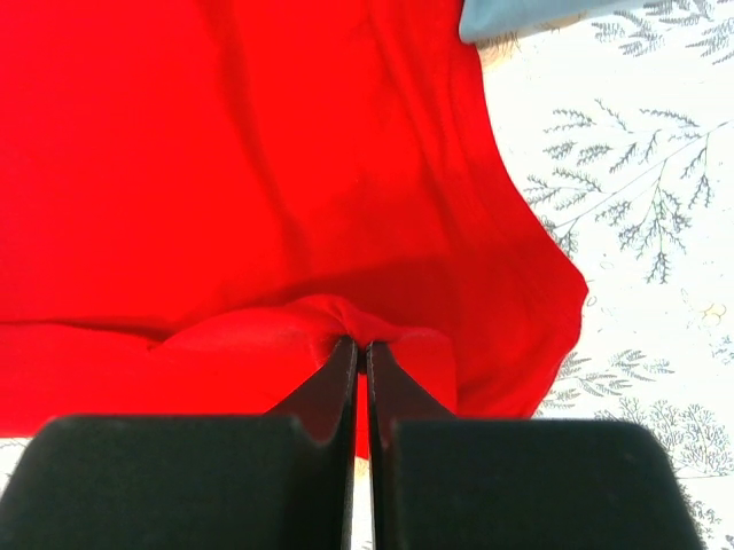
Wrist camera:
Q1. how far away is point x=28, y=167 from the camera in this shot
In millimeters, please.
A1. I'd estimate 284 mm.

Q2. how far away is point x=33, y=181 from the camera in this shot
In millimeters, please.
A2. I'd estimate 285 mm.

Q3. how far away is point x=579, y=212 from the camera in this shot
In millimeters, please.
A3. I'd estimate 233 mm.

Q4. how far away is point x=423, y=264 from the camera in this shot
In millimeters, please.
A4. I'd estimate 259 mm.

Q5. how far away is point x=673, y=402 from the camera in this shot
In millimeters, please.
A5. I'd estimate 242 mm.

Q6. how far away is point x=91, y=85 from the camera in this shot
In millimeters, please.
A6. I'd estimate 270 mm.

